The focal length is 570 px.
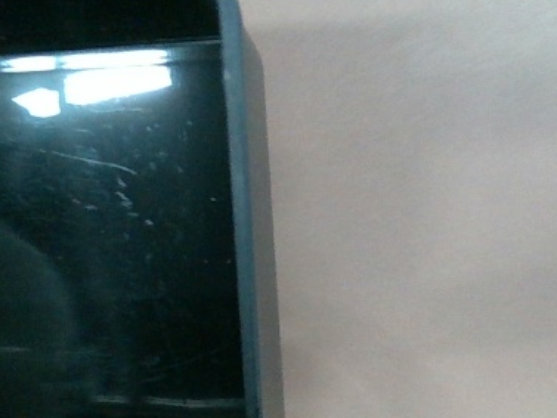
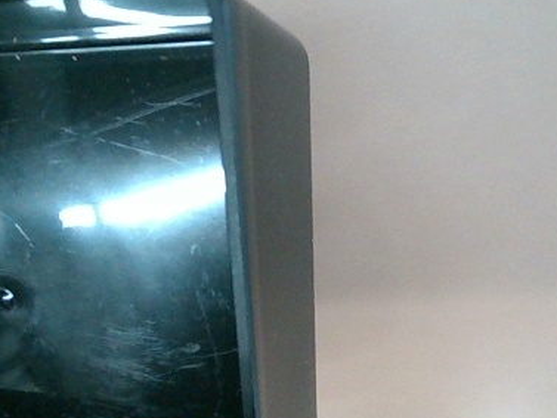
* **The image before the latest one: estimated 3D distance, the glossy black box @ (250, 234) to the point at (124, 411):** 7.6 in
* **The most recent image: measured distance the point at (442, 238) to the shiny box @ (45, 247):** 11.9 in
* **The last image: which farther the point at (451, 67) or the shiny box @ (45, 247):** the point at (451, 67)
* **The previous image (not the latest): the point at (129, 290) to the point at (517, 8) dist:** 7.9 in
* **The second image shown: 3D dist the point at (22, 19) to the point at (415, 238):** 12.7 in
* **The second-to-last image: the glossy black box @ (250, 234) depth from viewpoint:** 5.0 in
